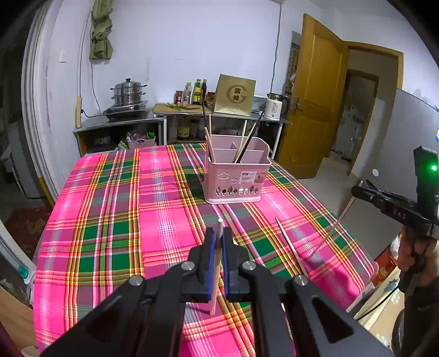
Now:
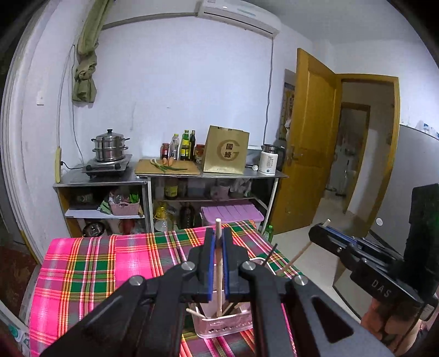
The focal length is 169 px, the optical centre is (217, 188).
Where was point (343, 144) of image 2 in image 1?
[351, 110]
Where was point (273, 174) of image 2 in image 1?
[278, 119]
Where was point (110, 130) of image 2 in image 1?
[128, 79]
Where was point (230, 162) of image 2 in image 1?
[238, 105]
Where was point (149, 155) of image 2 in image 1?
[164, 102]
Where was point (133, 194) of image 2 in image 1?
[150, 132]
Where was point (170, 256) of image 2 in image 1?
[186, 155]
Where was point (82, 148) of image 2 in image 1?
[99, 100]
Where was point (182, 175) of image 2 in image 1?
[195, 113]
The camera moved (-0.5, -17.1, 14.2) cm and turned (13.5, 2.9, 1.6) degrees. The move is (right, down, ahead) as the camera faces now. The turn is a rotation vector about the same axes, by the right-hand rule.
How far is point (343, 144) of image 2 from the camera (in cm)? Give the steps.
Same point in image 1: (351, 110)
Lens distortion: too large to triangulate
Depth ≈ 291.0 cm
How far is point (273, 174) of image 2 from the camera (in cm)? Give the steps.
Same point in image 1: (278, 119)
Lens distortion: too large to triangulate
Depth ≈ 130.9 cm
